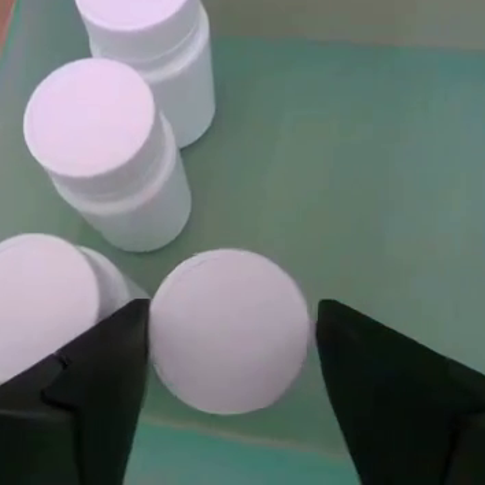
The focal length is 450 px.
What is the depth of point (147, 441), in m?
0.16
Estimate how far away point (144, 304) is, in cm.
10.1
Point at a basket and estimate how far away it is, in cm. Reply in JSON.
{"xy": [450, 197], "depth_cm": 17.2}
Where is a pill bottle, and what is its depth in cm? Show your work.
Position in the image: (229, 329)
Edges: (230, 248), (230, 414)
Apparent size = 414 - 248 = 166 px
True size ≈ 3.6 cm
Depth = focal length · true size / apparent size = 450 · 3.6 / 166 = 9.8 cm
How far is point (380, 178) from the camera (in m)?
0.18
